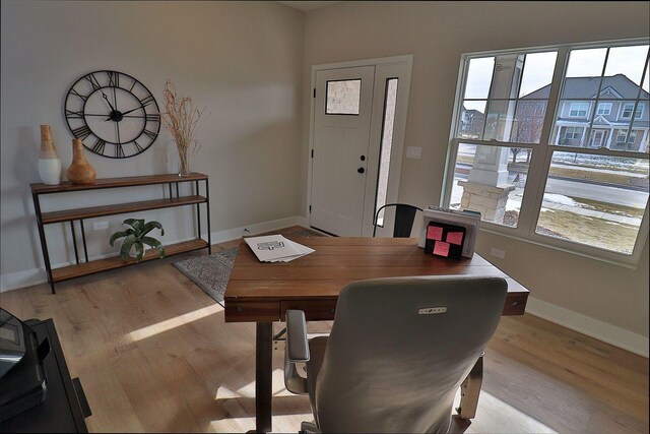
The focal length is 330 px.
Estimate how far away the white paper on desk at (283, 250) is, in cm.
149.4
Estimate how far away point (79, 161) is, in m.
2.344
